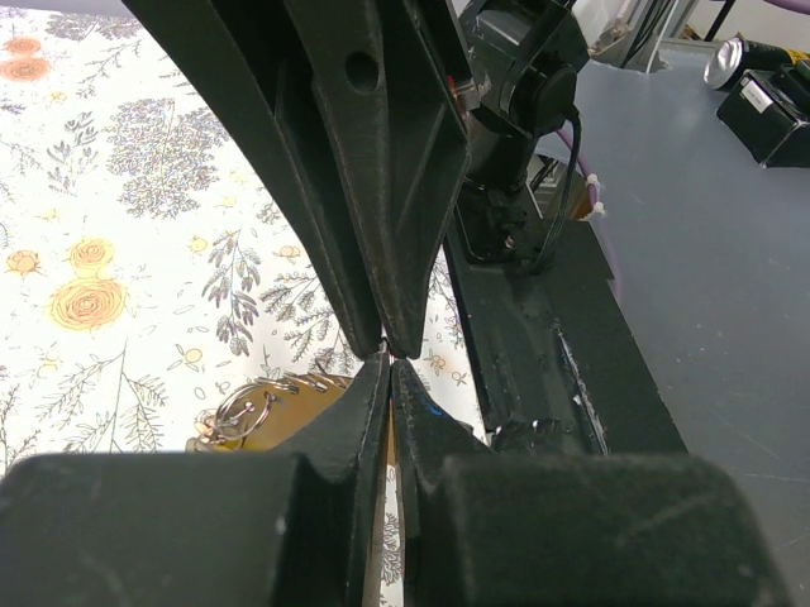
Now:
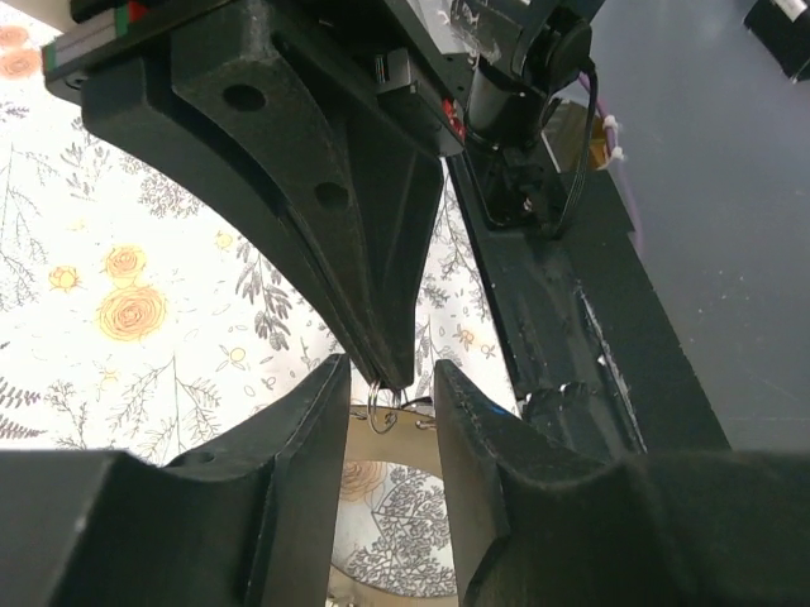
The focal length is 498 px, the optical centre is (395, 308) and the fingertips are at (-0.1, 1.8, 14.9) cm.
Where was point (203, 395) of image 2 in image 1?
[148, 392]
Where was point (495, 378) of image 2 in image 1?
[464, 406]
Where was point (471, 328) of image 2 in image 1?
[443, 353]
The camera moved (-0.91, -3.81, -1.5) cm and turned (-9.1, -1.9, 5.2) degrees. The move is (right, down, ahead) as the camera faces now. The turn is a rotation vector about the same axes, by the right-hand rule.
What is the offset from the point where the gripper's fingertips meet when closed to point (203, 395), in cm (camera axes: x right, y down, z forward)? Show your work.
In image 1: (148, 392)
Lens distortion: small
Without the rotation = (148, 392) rotated by (9.1, 1.9, -5.2) degrees = (177, 332)
Parallax in y = 332 − 395 = -63 px
Pixels from centre = 332 − 308 = 24 px
Depth = (focal length × move down − pixels from centre × move ahead) ÷ parallax = (498 × (-3.81) − 24 × (-1.5)) ÷ (-63) = (-1897.38 − (-36)) ÷ (-63) = -1861.38 ÷ (-63) = 29.5 cm
Right of the camera = (x − centre x) × depth ÷ focal length = (203 − 395) × 29.5 ÷ 498 = -11.4 cm
Down from the camera = (y − centre y) × depth ÷ focal length = (395 − 308) × 29.5 ÷ 498 = 5.2 cm
From the fingertips = (right, down, depth) − fingertips = (-11.4, 5.2, 29.5) − (-0.1, 1.8, 14.9) = (-11.3, 3.4, 14.6) cm
Would the fingertips close on that exact spot? no
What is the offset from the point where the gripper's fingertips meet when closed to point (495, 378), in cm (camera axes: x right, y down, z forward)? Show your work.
In image 1: (464, 406)
Lens distortion: small
Without the rotation = (464, 406) rotated by (9.1, 1.9, -5.2) degrees = (485, 319)
Parallax in y = 319 − 378 = -59 px
Pixels from centre = 319 − 308 = 11 px
Depth = (focal length × move down − pixels from centre × move ahead) ÷ parallax = (498 × (-3.81) − 11 × (-1.5)) ÷ (-59) = (-1897.38 − (-16.5)) ÷ (-59) = -1880.88 ÷ (-59) = 31.9 cm
Right of the camera = (x − centre x) × depth ÷ focal length = (495 − 395) × 31.9 ÷ 498 = 6.4 cm
Down from the camera = (y − centre y) × depth ÷ focal length = (378 − 308) × 31.9 ÷ 498 = 4.5 cm
From the fingertips = (right, down, depth) − fingertips = (6.4, 4.5, 31.9) − (-0.1, 1.8, 14.9) = (6.5, 2.7, 17.0) cm
Would the fingertips close on that exact spot? no
